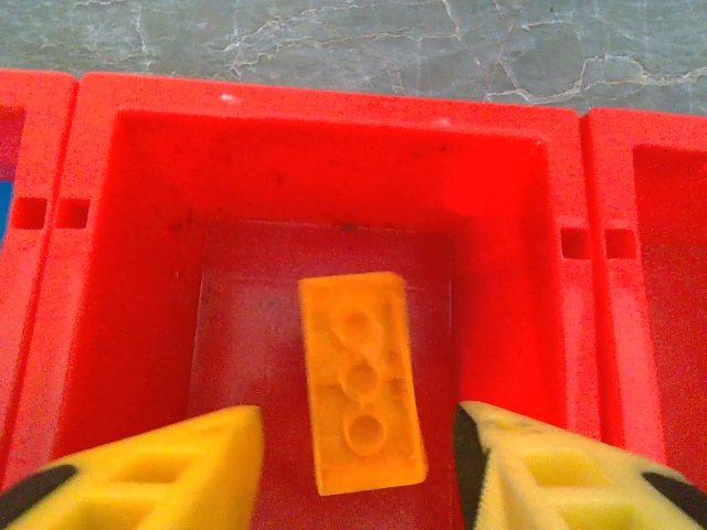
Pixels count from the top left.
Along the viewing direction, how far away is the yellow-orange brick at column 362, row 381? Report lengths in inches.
4.7
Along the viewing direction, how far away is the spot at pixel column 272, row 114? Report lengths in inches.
3.9
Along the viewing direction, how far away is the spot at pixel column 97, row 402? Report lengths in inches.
3.8
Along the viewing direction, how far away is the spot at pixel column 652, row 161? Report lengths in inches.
4.3
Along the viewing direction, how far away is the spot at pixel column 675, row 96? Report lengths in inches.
7.8
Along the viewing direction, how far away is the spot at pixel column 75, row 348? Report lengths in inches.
3.4
